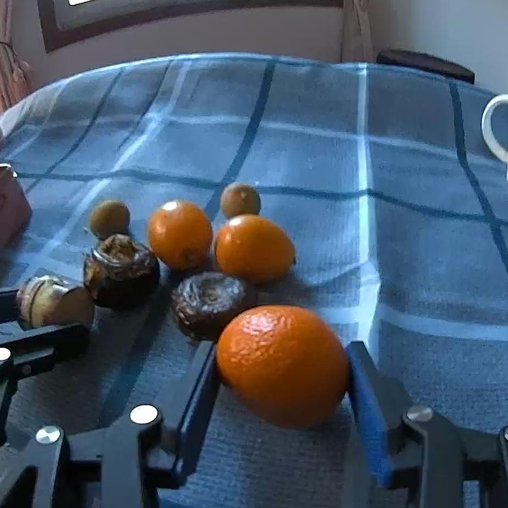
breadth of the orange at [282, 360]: 4.4 cm
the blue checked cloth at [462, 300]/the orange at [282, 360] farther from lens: the blue checked cloth
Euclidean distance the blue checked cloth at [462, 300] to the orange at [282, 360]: 12.3 cm
